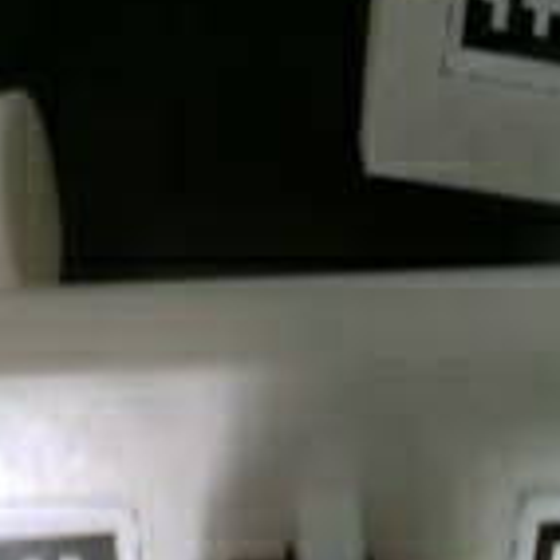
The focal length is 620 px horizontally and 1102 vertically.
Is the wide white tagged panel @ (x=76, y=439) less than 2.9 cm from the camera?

no

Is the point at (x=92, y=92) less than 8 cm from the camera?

no

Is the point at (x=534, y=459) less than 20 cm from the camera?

yes

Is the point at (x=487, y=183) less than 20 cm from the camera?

yes

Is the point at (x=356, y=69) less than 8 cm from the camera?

no

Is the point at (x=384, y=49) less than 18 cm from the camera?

yes

